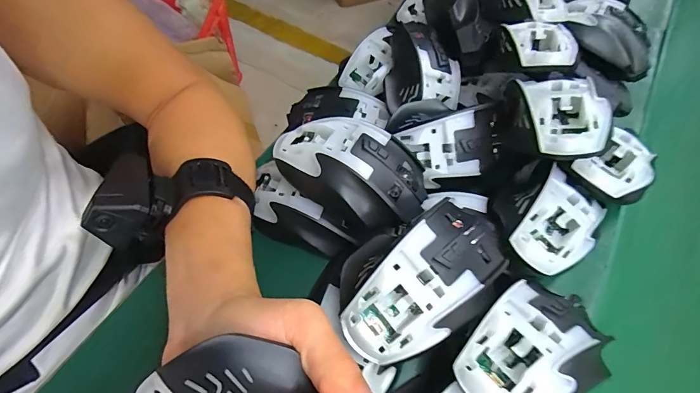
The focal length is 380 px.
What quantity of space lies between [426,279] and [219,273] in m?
0.12

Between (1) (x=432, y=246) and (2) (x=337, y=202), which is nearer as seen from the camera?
(1) (x=432, y=246)

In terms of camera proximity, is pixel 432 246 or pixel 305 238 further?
pixel 305 238

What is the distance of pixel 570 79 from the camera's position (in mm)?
278

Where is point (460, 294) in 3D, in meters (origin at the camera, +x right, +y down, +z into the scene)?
(0.063, 0.057, 0.218)

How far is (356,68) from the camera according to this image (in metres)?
0.39

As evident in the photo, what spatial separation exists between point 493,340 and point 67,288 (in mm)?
318

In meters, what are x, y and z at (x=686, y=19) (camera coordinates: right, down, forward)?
(0.638, -0.335, 0.718)

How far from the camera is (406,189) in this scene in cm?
27.1

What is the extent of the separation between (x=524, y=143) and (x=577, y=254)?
0.282 ft

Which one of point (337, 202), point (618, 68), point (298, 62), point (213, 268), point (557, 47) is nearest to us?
point (213, 268)

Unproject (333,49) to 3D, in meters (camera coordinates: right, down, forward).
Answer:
(-0.076, -0.665, 1.714)

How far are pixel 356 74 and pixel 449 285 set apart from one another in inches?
10.02

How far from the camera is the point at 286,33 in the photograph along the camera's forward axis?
181.7 cm

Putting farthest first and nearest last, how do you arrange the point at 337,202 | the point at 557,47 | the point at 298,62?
the point at 298,62 > the point at 557,47 > the point at 337,202

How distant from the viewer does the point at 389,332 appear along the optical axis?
0.23 meters

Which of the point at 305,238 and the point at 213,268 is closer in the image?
the point at 213,268

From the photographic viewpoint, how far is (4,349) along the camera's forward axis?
0.873 feet

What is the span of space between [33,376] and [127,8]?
0.962 feet

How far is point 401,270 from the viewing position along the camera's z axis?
22.1 cm

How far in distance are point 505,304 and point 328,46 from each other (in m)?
1.68

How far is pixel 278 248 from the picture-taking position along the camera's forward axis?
307 millimetres

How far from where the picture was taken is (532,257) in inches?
10.25
